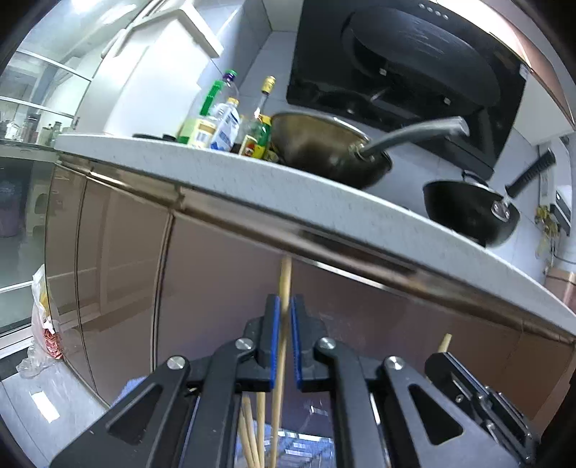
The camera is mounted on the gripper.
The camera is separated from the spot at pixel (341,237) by 0.211m.
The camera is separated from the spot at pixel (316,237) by 0.217m.
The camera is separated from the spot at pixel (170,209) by 0.246m.
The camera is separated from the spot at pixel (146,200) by 0.252m.
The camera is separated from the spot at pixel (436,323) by 0.203m.
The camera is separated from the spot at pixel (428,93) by 0.499m.
